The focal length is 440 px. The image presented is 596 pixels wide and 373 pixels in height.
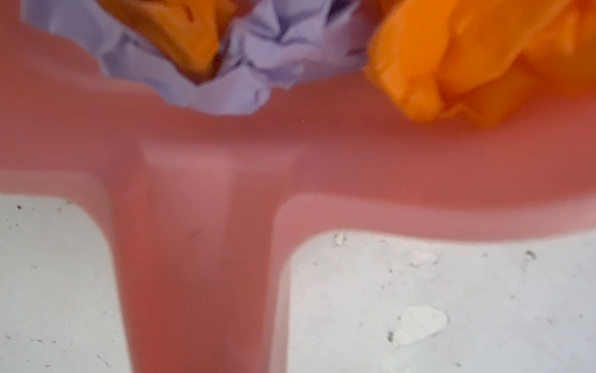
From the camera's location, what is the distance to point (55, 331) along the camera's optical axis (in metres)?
0.17

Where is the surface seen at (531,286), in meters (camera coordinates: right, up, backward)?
(0.053, -0.022, -0.117)

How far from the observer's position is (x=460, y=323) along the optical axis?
0.418ft

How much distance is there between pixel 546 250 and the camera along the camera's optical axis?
111mm

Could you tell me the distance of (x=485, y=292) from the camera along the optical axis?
12.0cm

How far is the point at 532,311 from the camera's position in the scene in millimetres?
121

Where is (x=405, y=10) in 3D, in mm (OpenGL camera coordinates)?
(14, 22, -62)

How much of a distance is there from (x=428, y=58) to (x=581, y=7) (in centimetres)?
1.8

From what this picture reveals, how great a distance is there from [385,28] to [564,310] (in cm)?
8.8

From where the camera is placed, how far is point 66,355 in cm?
17.7

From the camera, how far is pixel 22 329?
0.17 metres

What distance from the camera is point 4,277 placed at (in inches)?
6.13

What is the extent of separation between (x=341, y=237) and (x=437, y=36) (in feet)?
0.20

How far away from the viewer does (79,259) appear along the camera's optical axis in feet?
0.47

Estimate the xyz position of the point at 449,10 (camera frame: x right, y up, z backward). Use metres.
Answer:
(0.020, 0.023, -0.064)

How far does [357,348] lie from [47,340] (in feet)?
0.42
